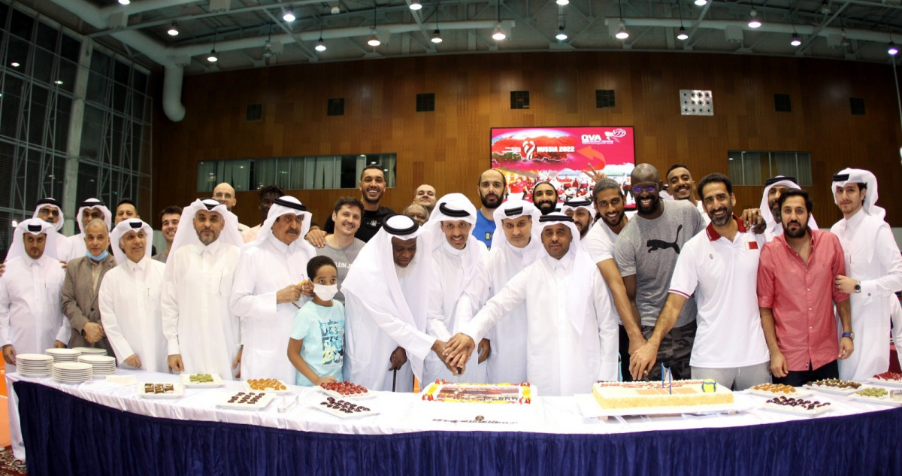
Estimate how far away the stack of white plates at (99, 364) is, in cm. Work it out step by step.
Edges: (78, 360), (115, 360)
Real size ≈ 22.6 cm
Size in pixels = 115 - 78 = 37 px
Focal length ≈ 540 px
Distance from the camera = focal length · real size / size in pixels = 540 · 22.6 / 37 = 329.8 cm
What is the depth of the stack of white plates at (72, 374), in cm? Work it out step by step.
Edges: (52, 373), (92, 372)
Real size ≈ 23.5 cm
Size in pixels = √((92 - 52)² + (373 - 372)²) = 40 px
Distance from the camera = focal length · real size / size in pixels = 540 · 23.5 / 40 = 317.2 cm
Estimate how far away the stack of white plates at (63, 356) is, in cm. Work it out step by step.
Edges: (45, 354), (80, 354)
Real size ≈ 22.5 cm
Size in pixels = 80 - 45 = 35 px
Distance from the camera = focal length · real size / size in pixels = 540 · 22.5 / 35 = 347.1 cm
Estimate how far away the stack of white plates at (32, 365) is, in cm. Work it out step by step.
Edges: (15, 365), (53, 365)
Real size ≈ 22.9 cm
Size in pixels = 53 - 15 = 38 px
Distance from the camera = focal length · real size / size in pixels = 540 · 22.9 / 38 = 325.4 cm
